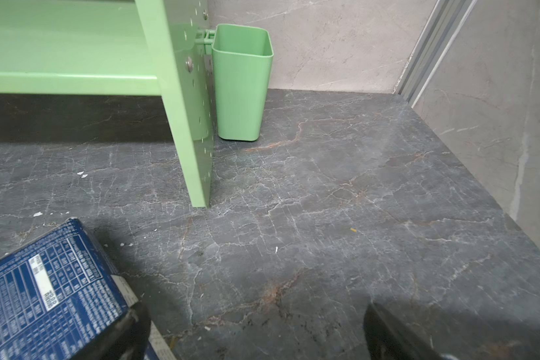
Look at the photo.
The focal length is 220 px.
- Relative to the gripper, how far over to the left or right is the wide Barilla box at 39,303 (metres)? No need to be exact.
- Left by 0.13 metres.
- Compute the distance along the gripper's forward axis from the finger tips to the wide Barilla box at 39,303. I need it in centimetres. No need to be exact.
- 3 centimetres.
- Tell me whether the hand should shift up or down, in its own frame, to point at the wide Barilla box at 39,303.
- Down.
